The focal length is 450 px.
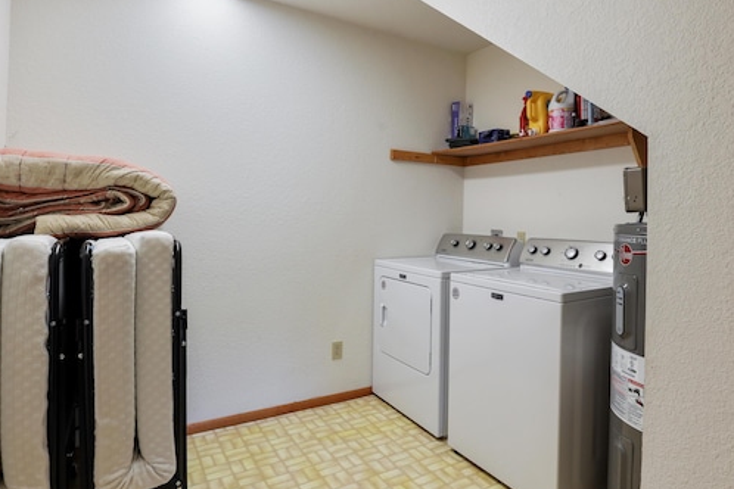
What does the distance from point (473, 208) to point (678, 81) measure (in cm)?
206

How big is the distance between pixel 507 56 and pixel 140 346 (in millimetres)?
2542

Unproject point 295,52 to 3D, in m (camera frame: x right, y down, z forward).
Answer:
(-0.39, -1.09, 2.54)

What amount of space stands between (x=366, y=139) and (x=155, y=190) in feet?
4.46

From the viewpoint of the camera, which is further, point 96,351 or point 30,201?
point 30,201

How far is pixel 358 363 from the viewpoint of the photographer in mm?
2826

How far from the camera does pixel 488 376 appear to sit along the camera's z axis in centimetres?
191

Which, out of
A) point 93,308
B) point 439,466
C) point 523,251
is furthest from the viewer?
point 523,251

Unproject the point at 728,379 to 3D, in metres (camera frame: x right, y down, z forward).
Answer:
(0.82, 0.30, 0.95)

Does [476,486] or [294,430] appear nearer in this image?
[476,486]

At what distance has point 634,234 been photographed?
4.54 ft

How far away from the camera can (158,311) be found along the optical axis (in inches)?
57.5

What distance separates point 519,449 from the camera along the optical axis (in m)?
1.76

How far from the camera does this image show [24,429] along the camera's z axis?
4.37 feet

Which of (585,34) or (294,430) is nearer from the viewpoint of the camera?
(585,34)

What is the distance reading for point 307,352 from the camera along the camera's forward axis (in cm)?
266

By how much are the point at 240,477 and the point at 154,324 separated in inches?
36.2

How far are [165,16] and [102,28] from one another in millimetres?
283

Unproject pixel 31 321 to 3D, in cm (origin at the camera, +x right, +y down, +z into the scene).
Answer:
(-92, 21, 133)

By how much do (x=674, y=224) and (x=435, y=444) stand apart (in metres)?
1.64

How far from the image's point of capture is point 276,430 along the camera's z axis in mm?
2419

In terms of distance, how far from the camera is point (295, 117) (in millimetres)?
2555

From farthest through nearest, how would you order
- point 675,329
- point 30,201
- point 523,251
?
point 523,251 > point 30,201 > point 675,329
